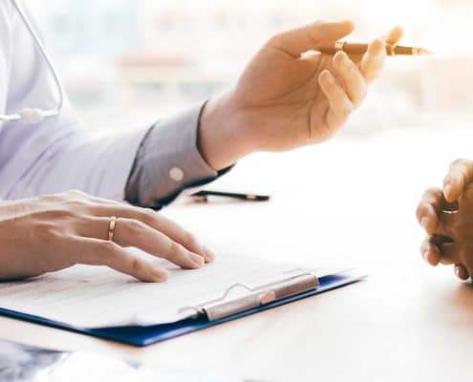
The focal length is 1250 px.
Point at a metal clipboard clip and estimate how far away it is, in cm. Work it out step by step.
Position in the image: (254, 296)
Opposite edges: (180, 311), (317, 279)
Size in the image = √((317 − 180)² + (311 − 279)²) = 141 px
True size ≈ 10.4 cm
Distance = focal length × true size / size in the image = 1250 × 10.4 / 141 = 92.2 cm
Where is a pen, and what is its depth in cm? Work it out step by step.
Position in the image: (364, 49)
Opposite edges: (317, 48), (430, 53)
Size in the image = √((430 − 317)² + (53 − 48)²) = 113 px
True size ≈ 10.6 cm
Distance = focal length × true size / size in the image = 1250 × 10.6 / 113 = 117.3 cm
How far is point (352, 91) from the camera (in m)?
1.142
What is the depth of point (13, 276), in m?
0.977
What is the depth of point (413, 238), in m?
1.127
